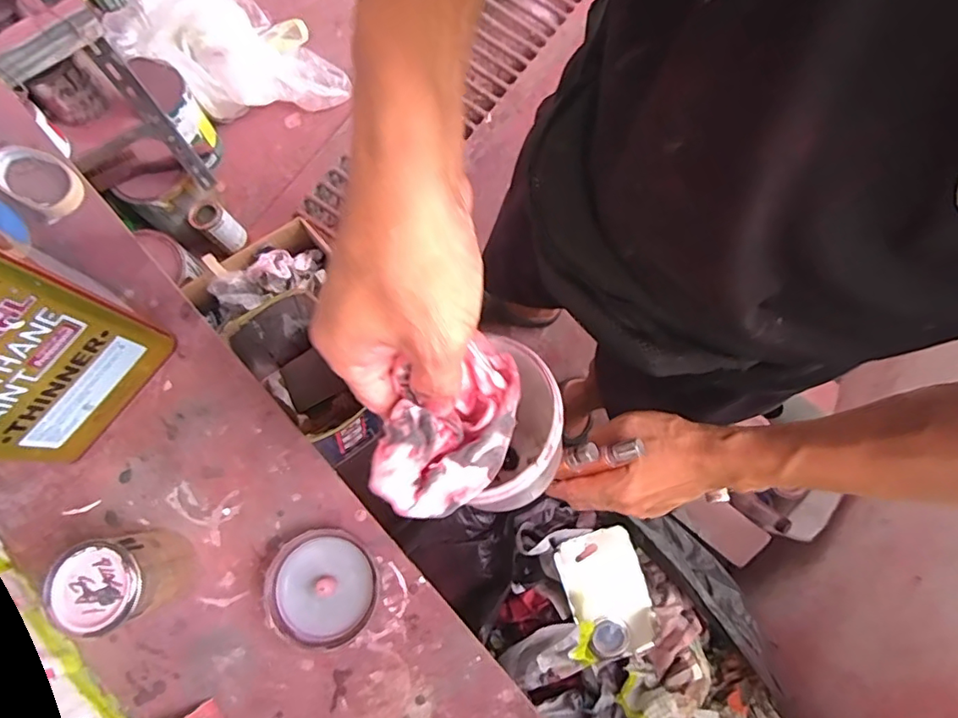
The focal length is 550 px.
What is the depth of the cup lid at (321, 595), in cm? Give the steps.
Edge pixels: (321, 529), (321, 647)
True size ≈ 11.3 cm
Size in the image = 647 - 529 = 118 px
Depth = focal length · true size / size in the image = 550 · 11.3 / 118 = 52.7 cm
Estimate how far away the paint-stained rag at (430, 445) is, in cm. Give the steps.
Edge pixels: (372, 493), (517, 366)
True size ≈ 9.9 cm
Size in the image = √((517 - 372)² + (493 - 366)²) = 193 px
Depth = focal length · true size / size in the image = 550 · 9.9 / 193 = 28.2 cm
